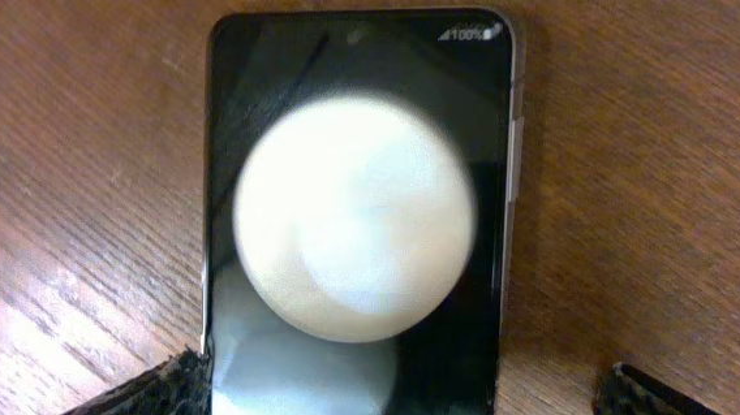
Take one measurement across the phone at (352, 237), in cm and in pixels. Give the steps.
Actual span ≈ 7.4 cm
Edge pixels: (206, 235), (510, 241)
Span in the image = √((510 - 206)² + (241 - 235)²) = 304 px
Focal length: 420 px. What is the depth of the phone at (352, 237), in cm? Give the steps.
Depth = focal length · actual span / span in the image = 420 · 7.4 / 304 = 10.2 cm
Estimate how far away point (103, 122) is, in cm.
11.4
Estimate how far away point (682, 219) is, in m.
0.10
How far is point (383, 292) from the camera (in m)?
0.10
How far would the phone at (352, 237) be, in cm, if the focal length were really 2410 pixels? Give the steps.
Depth = focal length · actual span / span in the image = 2410 · 7.4 / 304 = 58.7 cm
